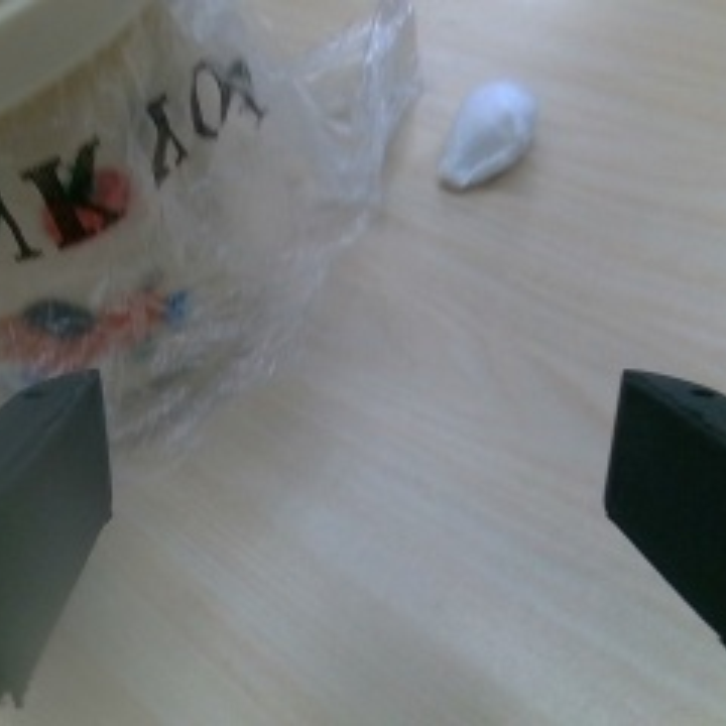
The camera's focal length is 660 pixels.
Q1. Longest side of the white cotton ball near <491, 134> — how long (m)? Round it.
A1. Probably 0.04 m.

Q2. What's the grasp width for the white cotton ball near <491, 134> (m)? Round it.
A2. That'd be about 0.03 m.

Q3. So how far away from us is the white cotton ball near <491, 134> in this picture (m)? Round it.
A3. The camera is 0.25 m from the white cotton ball near <491, 134>.

